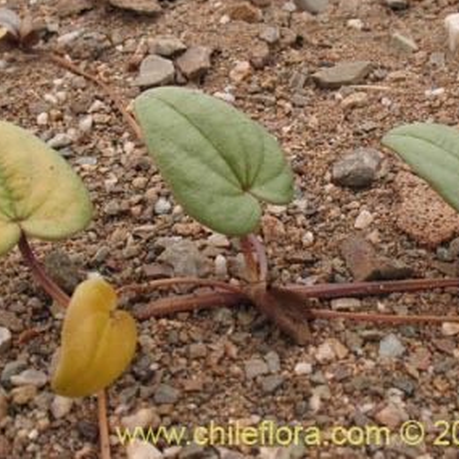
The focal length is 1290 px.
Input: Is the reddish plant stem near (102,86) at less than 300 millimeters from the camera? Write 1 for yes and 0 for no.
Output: 0
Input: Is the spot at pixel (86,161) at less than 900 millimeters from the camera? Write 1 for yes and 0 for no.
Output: 1
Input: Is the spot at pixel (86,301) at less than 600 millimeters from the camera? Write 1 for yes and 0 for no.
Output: 1
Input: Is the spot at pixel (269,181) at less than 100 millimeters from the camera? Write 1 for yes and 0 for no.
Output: 0
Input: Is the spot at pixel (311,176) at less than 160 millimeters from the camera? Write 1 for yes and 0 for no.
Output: 0
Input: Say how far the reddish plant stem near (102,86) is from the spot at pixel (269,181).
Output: 4.1 inches
